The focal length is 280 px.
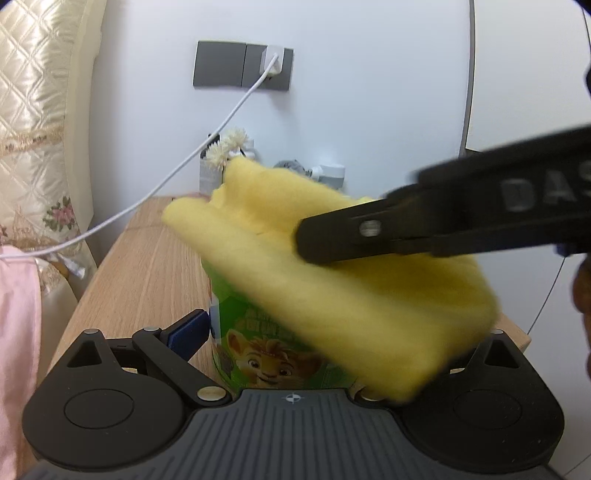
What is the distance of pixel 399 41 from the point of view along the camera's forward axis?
1.596 ft

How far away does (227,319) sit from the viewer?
0.110m

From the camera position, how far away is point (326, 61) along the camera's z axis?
479mm

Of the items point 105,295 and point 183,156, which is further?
point 183,156

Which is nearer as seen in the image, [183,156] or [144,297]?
[144,297]

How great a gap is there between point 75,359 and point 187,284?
182 millimetres

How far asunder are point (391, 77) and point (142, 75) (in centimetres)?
53.6

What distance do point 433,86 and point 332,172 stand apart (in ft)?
1.226

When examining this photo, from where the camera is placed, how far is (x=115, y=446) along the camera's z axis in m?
0.035

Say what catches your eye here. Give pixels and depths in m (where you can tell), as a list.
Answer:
- wooden bedside table [147,266]: 0.261 m
- cloth [332,281]
- green container [265,343]: 0.104 m

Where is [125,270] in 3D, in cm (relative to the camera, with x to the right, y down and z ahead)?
(-17.3, 2.4, 24.7)

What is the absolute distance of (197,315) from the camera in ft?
0.399

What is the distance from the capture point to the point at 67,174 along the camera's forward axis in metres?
0.332

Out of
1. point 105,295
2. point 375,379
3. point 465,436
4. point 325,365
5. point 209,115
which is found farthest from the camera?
point 209,115

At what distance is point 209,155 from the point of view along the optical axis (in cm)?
39.3

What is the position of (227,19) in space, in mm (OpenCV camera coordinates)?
(-127, -440, 387)

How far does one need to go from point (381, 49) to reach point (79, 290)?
2.601 feet

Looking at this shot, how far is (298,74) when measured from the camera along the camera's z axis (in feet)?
1.570
